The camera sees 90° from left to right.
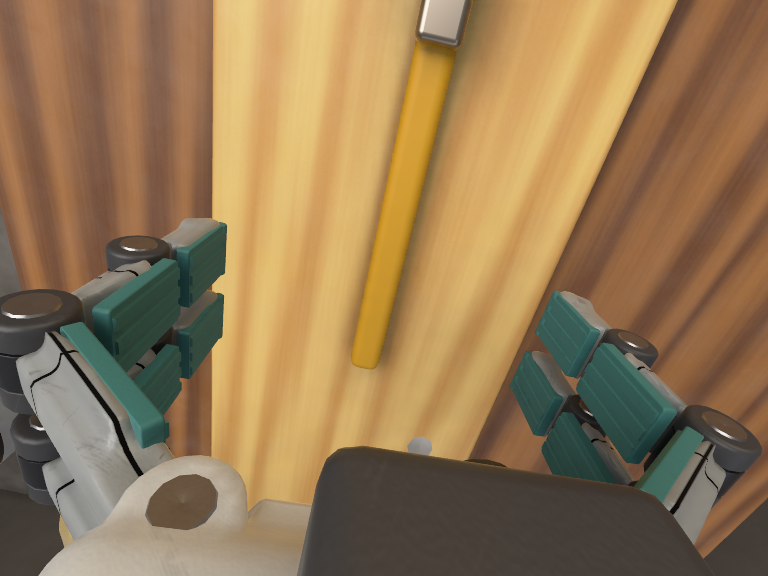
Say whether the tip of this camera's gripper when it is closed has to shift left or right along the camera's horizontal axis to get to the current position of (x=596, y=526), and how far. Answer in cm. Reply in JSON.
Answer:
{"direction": "right", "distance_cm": 1.7}

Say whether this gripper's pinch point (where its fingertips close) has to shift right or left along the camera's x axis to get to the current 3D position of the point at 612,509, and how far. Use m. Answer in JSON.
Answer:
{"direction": "right", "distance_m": 0.019}

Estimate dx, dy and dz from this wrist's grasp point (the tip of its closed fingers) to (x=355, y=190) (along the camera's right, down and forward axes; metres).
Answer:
(-0.021, -0.083, 0.141)

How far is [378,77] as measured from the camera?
0.256m

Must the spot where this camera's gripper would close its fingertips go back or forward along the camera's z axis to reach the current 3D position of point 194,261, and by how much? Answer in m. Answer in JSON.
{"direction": "back", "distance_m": 0.038}

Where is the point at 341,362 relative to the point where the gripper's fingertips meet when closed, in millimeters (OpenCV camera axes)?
(-40, 61, 215)

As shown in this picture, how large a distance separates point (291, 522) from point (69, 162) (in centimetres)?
40.4

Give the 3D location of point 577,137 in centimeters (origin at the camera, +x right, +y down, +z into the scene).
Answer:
(13.1, -10.2, 26.2)

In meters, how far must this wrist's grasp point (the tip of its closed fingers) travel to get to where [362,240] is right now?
0.166

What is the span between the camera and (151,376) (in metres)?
0.102

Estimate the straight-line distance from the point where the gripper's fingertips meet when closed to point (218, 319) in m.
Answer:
0.062

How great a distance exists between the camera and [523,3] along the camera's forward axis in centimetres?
23.2

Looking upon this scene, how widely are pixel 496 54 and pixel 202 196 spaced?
0.255 meters

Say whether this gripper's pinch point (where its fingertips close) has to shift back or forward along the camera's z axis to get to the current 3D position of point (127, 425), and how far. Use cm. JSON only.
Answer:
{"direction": "back", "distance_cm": 9.2}

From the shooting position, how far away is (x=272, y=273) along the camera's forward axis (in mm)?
328

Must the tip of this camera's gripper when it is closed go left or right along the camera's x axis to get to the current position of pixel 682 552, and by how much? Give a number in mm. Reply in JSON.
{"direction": "right", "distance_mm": 23}

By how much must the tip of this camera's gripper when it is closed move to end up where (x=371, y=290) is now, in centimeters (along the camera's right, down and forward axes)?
(-1.0, -0.8, 15.6)

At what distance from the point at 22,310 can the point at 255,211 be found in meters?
0.246

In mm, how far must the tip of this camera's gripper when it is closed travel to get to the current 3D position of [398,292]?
177

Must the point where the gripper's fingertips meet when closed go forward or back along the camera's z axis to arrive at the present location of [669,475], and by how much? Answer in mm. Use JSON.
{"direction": "back", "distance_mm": 78}
